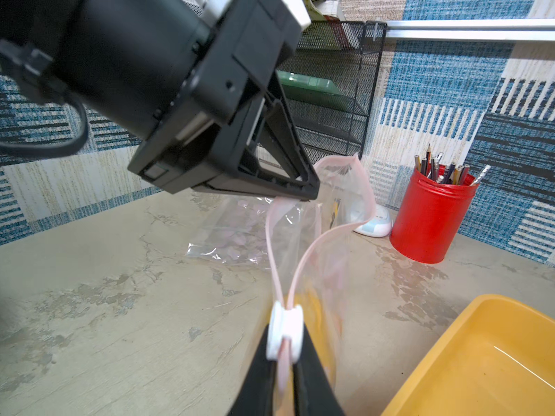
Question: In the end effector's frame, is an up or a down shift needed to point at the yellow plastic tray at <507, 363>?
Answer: down

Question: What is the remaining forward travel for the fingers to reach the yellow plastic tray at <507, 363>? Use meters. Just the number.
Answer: 0.122

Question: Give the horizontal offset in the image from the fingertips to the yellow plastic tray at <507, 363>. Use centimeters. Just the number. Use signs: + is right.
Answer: 28.1

